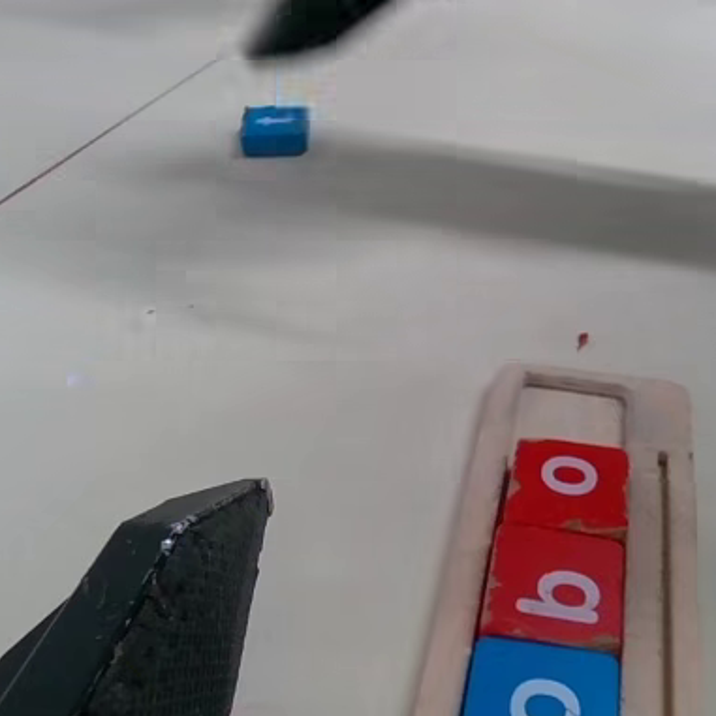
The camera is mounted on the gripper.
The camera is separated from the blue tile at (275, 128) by 0.342 meters.
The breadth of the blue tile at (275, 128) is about 0.032 meters.
